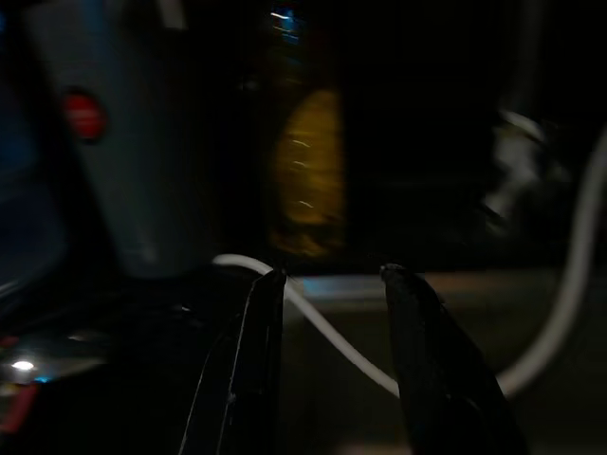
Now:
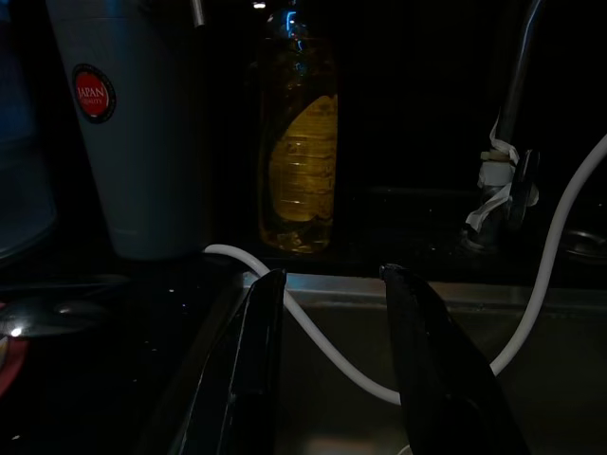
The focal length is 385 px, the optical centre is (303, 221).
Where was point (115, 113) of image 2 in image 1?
[107, 132]
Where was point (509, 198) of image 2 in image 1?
[534, 177]
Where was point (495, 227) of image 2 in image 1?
[519, 208]
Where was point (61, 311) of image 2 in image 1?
[67, 341]
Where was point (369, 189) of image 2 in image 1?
[380, 182]
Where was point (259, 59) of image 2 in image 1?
[250, 59]
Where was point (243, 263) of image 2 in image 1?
[254, 271]
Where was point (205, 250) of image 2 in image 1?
[213, 262]
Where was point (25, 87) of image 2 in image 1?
[23, 117]
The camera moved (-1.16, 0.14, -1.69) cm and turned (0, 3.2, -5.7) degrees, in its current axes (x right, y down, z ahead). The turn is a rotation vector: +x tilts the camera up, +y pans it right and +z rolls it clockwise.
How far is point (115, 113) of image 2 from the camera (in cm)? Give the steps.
Same point in image 1: (107, 132)
Lens distortion: small
Without the rotation = (107, 132) rotated by (0, -3.2, 5.7) degrees = (89, 109)
Shift in x = 89 - 115 = -26 px
Pixels from centre = 89 - 303 = -214 px
Depth = (focal length × move right - pixels from centre × move ahead) / shift = (385 × (-1.16) - (-214) × (-1.69)) / (-26) = (-446.6 - 361.66) / (-26) = -808.26 / (-26) = 31.1 cm
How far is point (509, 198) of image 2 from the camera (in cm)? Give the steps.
Same point in image 1: (534, 177)
Lens distortion: small
Without the rotation = (534, 177) rotated by (0, -3.2, 5.7) degrees = (509, 200)
Shift in y = 200 - 198 = 2 px, too small to triangulate
Depth by eye ≈ 35.1 cm
